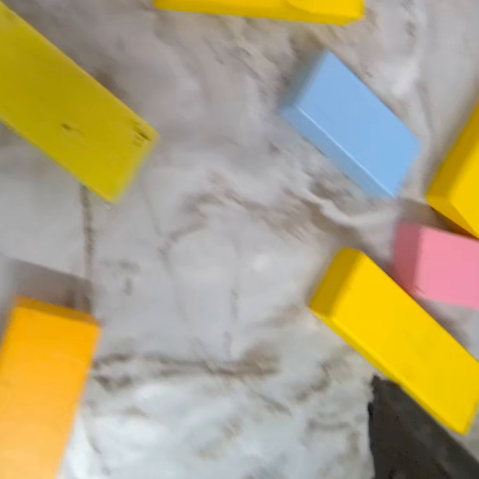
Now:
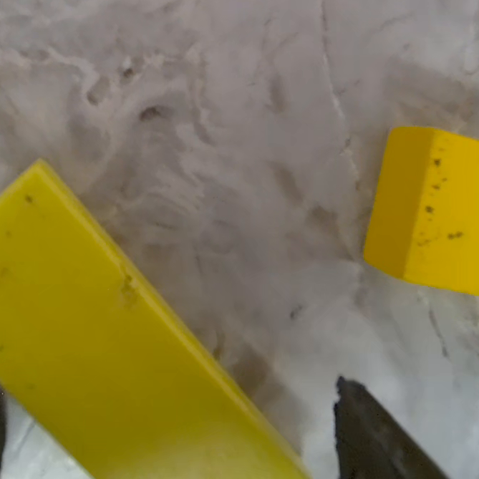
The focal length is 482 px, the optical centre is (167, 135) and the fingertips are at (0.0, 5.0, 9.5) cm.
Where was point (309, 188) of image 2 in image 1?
out of view
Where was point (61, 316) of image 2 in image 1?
out of view
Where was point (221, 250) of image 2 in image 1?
[68, 12]
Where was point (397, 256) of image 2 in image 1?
out of view
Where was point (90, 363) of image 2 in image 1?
out of view
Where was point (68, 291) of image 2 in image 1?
out of view
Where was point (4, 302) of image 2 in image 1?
out of view
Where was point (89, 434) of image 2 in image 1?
[2, 96]
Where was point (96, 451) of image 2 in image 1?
[7, 105]
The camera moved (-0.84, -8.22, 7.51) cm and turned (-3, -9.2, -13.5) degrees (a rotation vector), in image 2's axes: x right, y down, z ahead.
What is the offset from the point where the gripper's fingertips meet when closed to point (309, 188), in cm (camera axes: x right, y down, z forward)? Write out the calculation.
In image 1: out of view, so can't triangulate
Depth by eye ≈ 11.2 cm
Right of the camera = (x - centre x) * depth / focal length = (309 - 167) * 11.2 / 482 = 3.3 cm
Down from the camera = (y - centre y) * depth / focal length = (188 - 135) * 11.2 / 482 = 1.2 cm
Offset = (right, down, depth) - fingertips = (3.3, 1.2, 11.2) - (0.0, 5.0, 9.5) = (3.3, -3.8, 1.7) cm
If I closed now, would that point be between the fingertips? no
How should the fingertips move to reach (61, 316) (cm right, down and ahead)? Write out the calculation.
In image 1: out of view, so can't triangulate
Depth by eye ≈ 8.9 cm
Right of the camera ≈ -2.0 cm
Down from the camera ≈ 3.1 cm
Offset = (right, down, depth) - fingertips = (-2.0, 3.1, 8.9) - (0.0, 5.0, 9.5) = (-2.0, -1.9, -0.6) cm
If I closed now, would that point be between the fingertips? no
